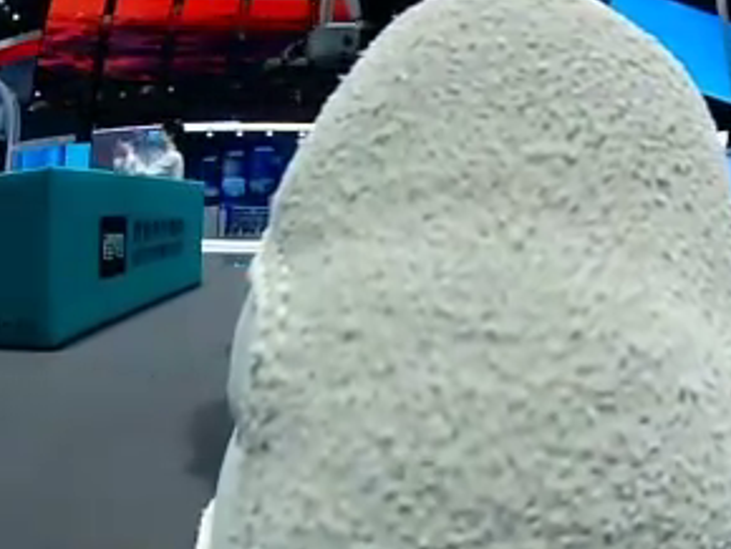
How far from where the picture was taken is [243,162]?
5292 millimetres

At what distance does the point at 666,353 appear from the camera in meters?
0.048

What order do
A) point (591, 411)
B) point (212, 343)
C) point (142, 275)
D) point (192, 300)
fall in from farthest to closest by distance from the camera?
point (192, 300) > point (142, 275) > point (212, 343) > point (591, 411)

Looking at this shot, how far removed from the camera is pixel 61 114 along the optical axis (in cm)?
484.1

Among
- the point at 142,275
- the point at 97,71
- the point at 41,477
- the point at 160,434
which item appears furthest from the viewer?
the point at 97,71

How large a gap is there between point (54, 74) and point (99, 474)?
6.094m

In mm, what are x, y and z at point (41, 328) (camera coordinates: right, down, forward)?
(-259, 29, 366)

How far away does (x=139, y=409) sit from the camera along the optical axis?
0.877 ft

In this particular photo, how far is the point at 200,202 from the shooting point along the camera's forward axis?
69.0cm

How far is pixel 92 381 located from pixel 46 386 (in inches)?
1.26

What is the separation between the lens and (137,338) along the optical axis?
1.376 feet

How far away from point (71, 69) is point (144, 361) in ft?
19.141

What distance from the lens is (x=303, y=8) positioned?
4.870m

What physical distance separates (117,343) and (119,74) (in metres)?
5.493

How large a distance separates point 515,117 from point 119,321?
0.494 meters

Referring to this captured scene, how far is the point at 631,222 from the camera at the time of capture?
53 millimetres

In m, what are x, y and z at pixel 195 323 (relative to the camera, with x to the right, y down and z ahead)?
(-0.160, 0.040, 0.481)

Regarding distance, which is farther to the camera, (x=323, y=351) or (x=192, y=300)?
(x=192, y=300)

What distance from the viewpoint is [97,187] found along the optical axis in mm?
424

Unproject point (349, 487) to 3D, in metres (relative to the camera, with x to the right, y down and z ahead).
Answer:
(-0.002, 0.020, 0.048)

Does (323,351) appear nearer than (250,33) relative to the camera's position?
Yes

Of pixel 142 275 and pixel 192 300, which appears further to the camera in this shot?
pixel 192 300
